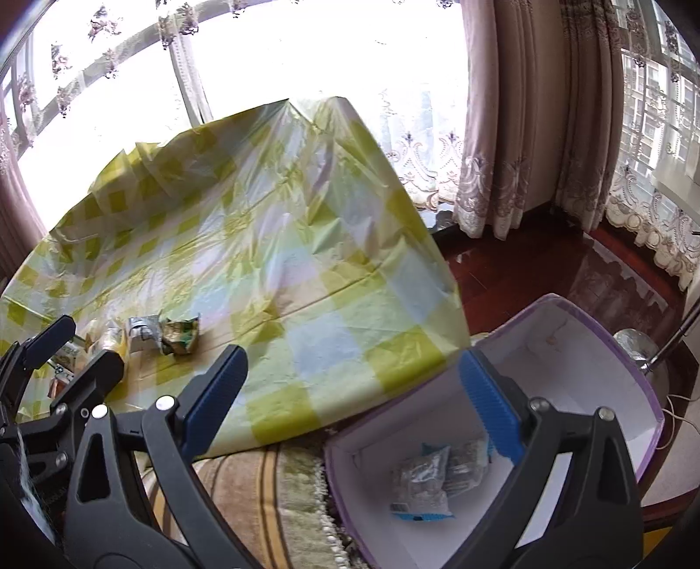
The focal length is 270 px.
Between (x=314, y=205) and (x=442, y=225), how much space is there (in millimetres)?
953

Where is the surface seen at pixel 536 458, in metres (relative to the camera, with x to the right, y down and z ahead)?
(0.046, 0.048, 0.044)

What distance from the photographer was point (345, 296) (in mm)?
272

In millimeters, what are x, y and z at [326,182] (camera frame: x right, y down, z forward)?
(-36, -120, 342)

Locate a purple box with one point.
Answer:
(613, 350)

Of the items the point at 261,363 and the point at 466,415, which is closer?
the point at 261,363

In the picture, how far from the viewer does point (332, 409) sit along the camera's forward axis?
7.53 inches

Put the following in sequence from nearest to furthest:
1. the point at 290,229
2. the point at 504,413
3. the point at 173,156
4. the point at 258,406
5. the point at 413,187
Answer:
the point at 504,413
the point at 258,406
the point at 290,229
the point at 173,156
the point at 413,187

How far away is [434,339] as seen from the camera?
8.70 inches

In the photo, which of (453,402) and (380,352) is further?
(453,402)

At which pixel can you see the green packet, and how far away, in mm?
(180, 337), 240 mm

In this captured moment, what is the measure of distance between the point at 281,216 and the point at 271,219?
0.054 feet

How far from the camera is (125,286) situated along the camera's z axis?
363 mm

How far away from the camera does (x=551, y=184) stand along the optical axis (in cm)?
115.3

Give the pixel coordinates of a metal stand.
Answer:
(635, 346)

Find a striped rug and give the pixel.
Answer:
[263, 504]

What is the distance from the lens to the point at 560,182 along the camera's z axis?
44.31 inches

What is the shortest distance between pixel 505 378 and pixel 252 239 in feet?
1.18

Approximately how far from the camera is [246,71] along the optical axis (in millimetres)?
604

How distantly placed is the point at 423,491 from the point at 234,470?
0.18 meters

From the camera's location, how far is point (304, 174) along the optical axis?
38.5cm
